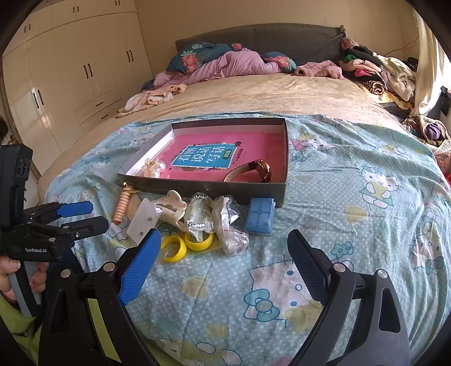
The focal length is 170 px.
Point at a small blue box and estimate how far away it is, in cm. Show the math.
Position in the image: (261, 215)
Opposite edges: (257, 233), (262, 197)
Apparent span = √((262 - 257)² + (233 - 197)²) = 36 px
Actual span ≈ 4.4 cm
Distance = focal length × actual span / apparent span = 170 × 4.4 / 36 = 20.8 cm
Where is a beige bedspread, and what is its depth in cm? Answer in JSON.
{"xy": [268, 93], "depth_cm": 68.9}
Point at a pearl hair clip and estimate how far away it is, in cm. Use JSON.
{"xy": [154, 166], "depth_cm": 30.1}
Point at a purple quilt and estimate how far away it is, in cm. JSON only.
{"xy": [234, 66], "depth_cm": 124.2}
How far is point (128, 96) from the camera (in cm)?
211.7
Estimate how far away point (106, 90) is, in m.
1.712
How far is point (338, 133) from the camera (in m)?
0.344
